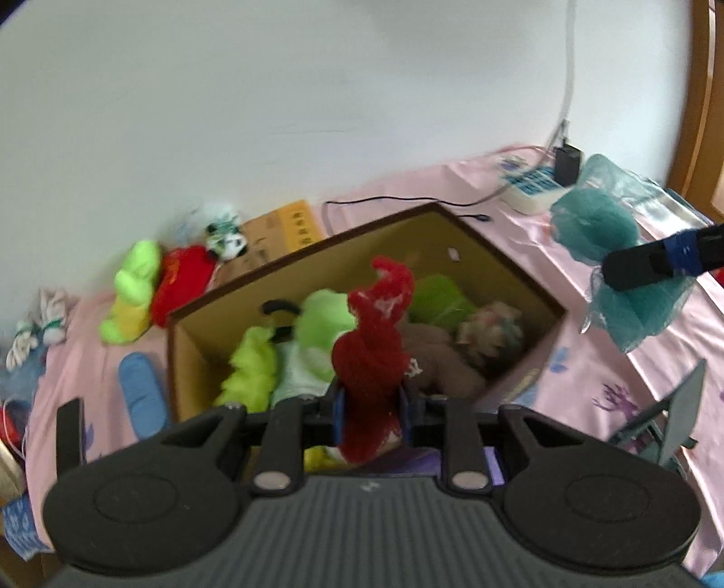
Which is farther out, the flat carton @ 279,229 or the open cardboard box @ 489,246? the flat carton
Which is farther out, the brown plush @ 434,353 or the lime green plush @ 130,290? the lime green plush
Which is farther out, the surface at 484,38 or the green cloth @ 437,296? the surface at 484,38
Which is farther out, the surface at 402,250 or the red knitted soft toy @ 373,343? the surface at 402,250
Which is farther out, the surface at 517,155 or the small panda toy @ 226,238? the surface at 517,155
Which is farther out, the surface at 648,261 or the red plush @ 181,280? the red plush @ 181,280
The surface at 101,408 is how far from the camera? 35.8 cm
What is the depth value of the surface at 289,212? 58.5 cm
